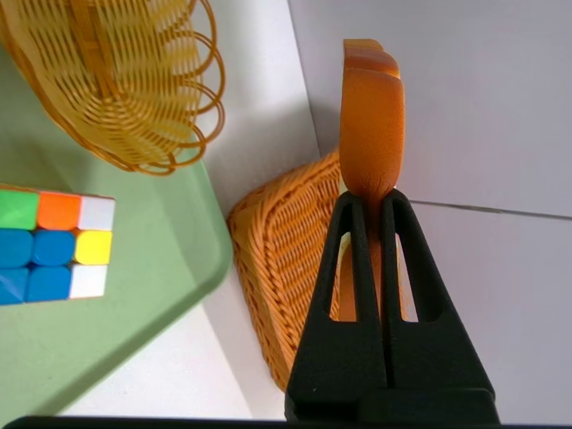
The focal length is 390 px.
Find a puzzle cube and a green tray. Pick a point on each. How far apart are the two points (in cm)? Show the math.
Puzzle cube: pixel (30, 234), depth: about 18.5 cm
Green tray: pixel (35, 350), depth: about 24.0 cm
Offset across the image: about 8.6 cm
Depth offset = 24.0 - 18.5 = 5.5 cm
Total distance = sqrt(offset across the image^2 + depth offset^2) = sqrt(8.6^2 + 5.5^2) = 10.2 cm
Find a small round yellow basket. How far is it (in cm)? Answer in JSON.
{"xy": [104, 52], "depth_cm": 23.8}
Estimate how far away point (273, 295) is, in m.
0.293
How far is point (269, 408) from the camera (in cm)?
43.6
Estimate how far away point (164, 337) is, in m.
0.316
